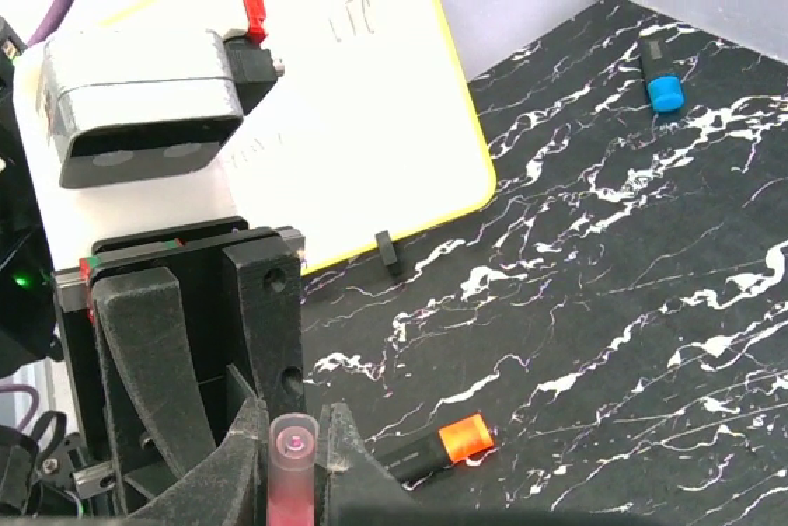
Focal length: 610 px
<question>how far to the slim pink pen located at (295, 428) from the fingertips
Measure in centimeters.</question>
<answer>2.9 centimeters.</answer>
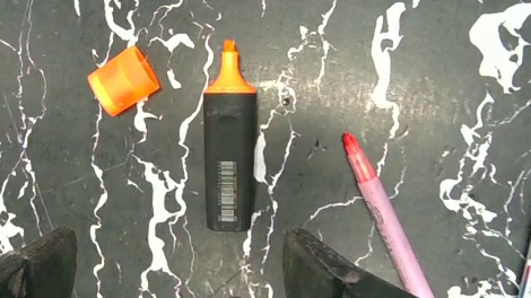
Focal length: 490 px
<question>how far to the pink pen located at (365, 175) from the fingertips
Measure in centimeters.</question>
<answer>13.6 centimeters.</answer>
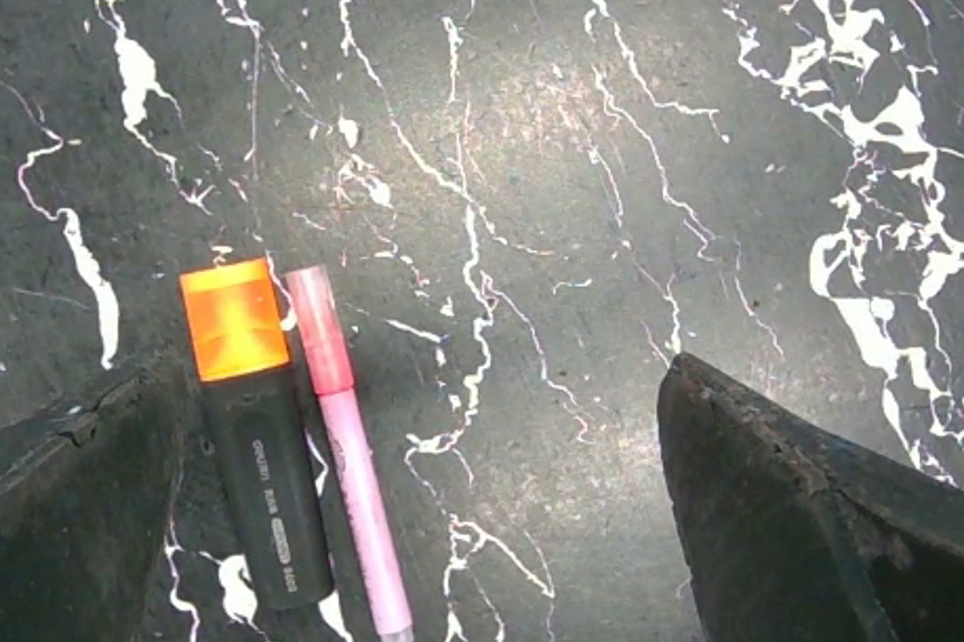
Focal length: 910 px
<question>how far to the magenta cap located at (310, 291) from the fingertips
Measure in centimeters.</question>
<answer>13.1 centimeters.</answer>
